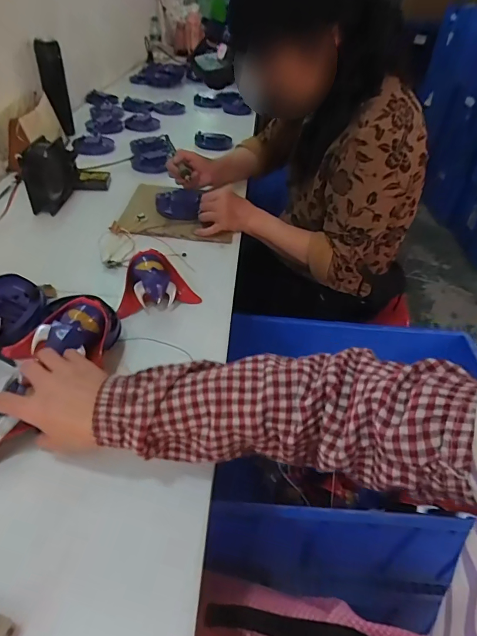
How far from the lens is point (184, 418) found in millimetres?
357

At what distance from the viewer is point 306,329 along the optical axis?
825 millimetres

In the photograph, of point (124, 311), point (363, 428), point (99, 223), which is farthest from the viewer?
point (99, 223)

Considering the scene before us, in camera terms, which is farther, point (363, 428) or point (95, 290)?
point (95, 290)

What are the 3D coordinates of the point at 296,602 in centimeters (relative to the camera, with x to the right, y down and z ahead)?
(7.4, 35.8, 51.1)

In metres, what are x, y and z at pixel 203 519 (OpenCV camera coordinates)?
(-0.035, 0.203, 0.408)

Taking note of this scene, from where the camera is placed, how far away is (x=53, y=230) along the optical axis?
0.80 metres

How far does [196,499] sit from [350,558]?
0.41 meters

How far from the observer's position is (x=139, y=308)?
23.75 inches

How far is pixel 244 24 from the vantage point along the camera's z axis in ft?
2.06

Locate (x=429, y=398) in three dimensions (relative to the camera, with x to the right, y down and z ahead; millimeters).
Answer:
(135, 57, 287)

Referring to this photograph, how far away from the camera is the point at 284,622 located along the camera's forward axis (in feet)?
1.55

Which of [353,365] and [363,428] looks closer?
[363,428]

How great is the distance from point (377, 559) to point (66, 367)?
1.975 ft

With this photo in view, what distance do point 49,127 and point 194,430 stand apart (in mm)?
921

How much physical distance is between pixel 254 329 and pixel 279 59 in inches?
18.69

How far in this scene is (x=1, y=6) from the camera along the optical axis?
2.986 ft

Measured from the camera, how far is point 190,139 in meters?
1.34

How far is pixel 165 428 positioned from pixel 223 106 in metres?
1.32

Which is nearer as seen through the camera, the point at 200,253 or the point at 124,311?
the point at 124,311

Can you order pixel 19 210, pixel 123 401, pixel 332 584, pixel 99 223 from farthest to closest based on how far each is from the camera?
pixel 99 223
pixel 19 210
pixel 332 584
pixel 123 401

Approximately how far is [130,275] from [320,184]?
388mm

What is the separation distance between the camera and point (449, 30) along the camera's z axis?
211.0cm
